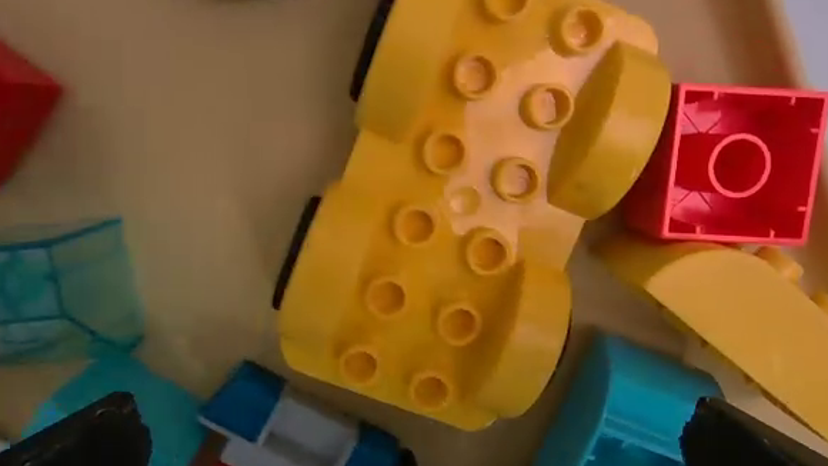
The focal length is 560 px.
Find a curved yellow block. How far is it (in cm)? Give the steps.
Location: (755, 322)
Edges: (723, 356), (796, 264)
Apparent size = sqrt((796 - 723)**2 + (356 - 264)**2) = 117 px
Physical size ~ 2.4 cm
Distance from the camera = focal length * physical size / apparent size = 560 * 2.4 / 117 = 11.5 cm
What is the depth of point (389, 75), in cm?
10.2
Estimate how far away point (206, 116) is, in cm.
13.1
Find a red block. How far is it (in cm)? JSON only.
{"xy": [741, 170], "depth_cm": 11.9}
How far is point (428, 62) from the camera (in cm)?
10.1
